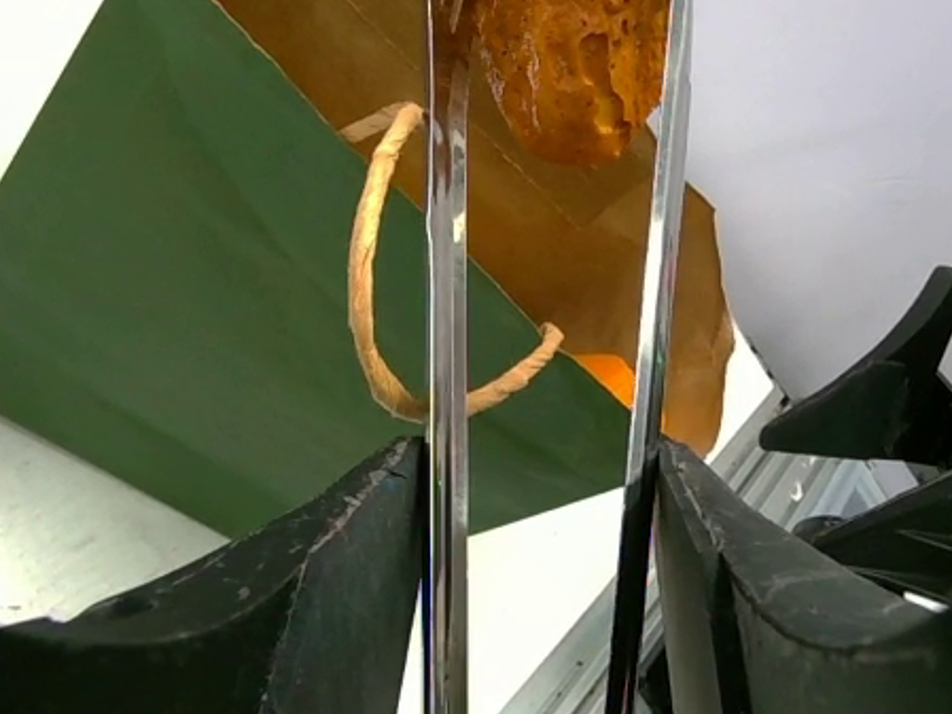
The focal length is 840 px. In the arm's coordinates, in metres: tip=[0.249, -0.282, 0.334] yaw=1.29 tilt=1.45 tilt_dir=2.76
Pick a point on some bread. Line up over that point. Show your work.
Bread: at (573, 3)
Going straight down, the gripper lands at: (95, 685)
Offset right in the image ~ -0.029 m, after correcting for the viewing angle (in raw pixels, the point is right of the landing spot)
Offset up in the image ~ 0.057 m
Image right, in the arm's axes = (cos(yaw), sin(yaw)) = (cos(1.29), sin(1.29)) = (0.277, 0.961)
Image up, in the arm's axes = (-sin(yaw), cos(yaw)) = (-0.961, 0.277)
Move = offset right * image right + offset up * image up = -0.029 * (0.277, 0.961) + 0.057 * (-0.961, 0.277) = (-0.063, -0.012) m
New position = tip + move = (0.249, -0.282) + (-0.063, -0.012) = (0.186, -0.294) m
Distance to move = sqrt((-0.063)**2 + (-0.012)**2) = 0.064 m
Lined up already (within 0.02 m)? 0.064 >= 0.02, so no
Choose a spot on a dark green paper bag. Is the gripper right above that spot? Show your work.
Dark green paper bag: at (140, 304)
Going straight down, the gripper lands at: (95, 685)
Offset right in the image ~ -0.048 m, after correcting for the viewing angle (in raw pixels, the point is right of the landing spot)
Offset up in the image ~ 0.099 m
Image right, in the arm's axes = (cos(yaw), sin(yaw)) = (cos(1.29), sin(1.29)) = (0.277, 0.961)
Image up, in the arm's axes = (-sin(yaw), cos(yaw)) = (-0.961, 0.277)
Move = offset right * image right + offset up * image up = -0.048 * (0.277, 0.961) + 0.099 * (-0.961, 0.277) = (-0.108, -0.019) m
New position = tip + move = (0.249, -0.282) + (-0.108, -0.019) = (0.141, -0.301) m
Distance to move = sqrt((-0.108)**2 + (-0.019)**2) = 0.110 m
Lined up (within 0.02 m)? 0.110 >= 0.02, so no
